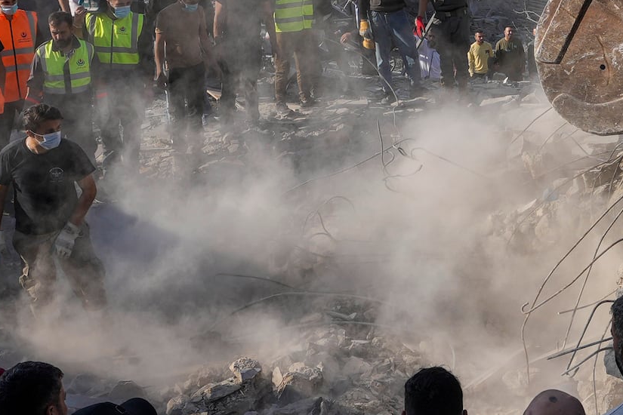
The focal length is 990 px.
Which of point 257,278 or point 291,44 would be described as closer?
point 257,278

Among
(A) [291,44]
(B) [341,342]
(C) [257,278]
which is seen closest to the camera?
(B) [341,342]

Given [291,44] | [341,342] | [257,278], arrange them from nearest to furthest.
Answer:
1. [341,342]
2. [257,278]
3. [291,44]

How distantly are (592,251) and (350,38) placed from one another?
641 centimetres

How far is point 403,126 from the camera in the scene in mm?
9893

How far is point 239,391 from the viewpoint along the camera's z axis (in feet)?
19.9

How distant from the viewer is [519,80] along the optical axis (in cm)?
1269

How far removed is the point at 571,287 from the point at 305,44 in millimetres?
5084

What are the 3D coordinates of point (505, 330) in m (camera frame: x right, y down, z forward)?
(1.34, 0.85, 6.71)

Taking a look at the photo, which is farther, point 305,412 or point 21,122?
point 21,122

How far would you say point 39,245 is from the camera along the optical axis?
7076 millimetres

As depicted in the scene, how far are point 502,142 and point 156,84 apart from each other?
328cm

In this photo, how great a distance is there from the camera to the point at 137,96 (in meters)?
9.39

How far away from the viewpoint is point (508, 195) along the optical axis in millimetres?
7813

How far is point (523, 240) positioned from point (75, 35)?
13.3 ft

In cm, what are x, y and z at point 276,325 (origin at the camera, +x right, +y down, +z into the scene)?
(-26, 87, 734)

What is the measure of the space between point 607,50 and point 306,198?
3668 millimetres

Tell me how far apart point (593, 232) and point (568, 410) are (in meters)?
4.47

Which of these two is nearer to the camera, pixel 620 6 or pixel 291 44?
pixel 620 6

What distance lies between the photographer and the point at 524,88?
11.1 meters

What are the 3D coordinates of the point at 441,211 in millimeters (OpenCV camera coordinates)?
(1059, 33, 8008)

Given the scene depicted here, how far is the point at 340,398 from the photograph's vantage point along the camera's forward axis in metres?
6.03

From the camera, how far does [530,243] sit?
275 inches
